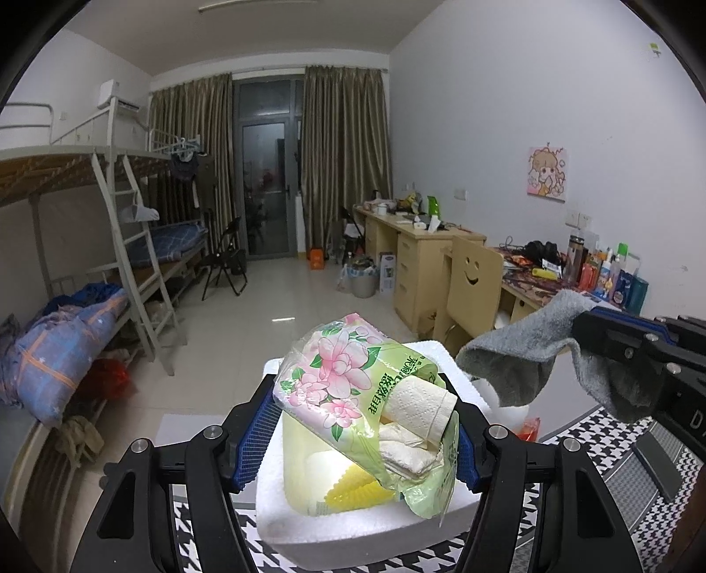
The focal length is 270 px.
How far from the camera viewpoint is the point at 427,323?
1.92 meters

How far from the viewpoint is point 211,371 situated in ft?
5.04

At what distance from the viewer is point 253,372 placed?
1.56 metres

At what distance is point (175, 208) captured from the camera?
2.89m

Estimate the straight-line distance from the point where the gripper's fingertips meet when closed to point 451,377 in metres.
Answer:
0.13

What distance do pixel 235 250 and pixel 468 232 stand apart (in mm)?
2445

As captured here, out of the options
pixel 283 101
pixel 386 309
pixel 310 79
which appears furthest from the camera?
pixel 283 101

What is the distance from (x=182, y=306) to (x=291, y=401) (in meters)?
2.82

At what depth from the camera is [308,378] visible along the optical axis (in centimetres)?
10.2

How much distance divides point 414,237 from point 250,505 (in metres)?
1.69

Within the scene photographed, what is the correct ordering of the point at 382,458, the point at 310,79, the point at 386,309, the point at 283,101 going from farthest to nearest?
the point at 283,101 > the point at 310,79 > the point at 386,309 > the point at 382,458

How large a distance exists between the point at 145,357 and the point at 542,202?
9.335 feet

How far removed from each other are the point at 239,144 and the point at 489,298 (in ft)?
11.59

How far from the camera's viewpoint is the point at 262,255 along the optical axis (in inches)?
144.89

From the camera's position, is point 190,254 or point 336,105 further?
point 336,105

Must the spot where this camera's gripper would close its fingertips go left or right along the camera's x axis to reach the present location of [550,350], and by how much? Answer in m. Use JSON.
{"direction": "right", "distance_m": 0.096}

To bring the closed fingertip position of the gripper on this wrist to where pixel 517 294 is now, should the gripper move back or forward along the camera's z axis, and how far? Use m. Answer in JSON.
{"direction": "forward", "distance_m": 0.726}

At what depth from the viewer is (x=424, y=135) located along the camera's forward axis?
7.737ft

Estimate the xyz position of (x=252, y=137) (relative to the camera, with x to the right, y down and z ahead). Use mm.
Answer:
(-1383, -2270, 2942)

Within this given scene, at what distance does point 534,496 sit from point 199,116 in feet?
13.62

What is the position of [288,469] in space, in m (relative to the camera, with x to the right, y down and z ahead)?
(-0.044, 0.108, 0.153)

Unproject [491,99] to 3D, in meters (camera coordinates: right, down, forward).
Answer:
(0.960, -1.461, 1.311)

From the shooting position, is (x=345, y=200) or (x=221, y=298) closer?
(x=221, y=298)

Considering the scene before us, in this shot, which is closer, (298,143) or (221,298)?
(221,298)

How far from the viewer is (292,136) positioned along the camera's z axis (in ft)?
10.00

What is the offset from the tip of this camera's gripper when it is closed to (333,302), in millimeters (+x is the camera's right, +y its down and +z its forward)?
(-197, -73, 2321)

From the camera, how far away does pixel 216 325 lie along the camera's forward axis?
204.9 centimetres
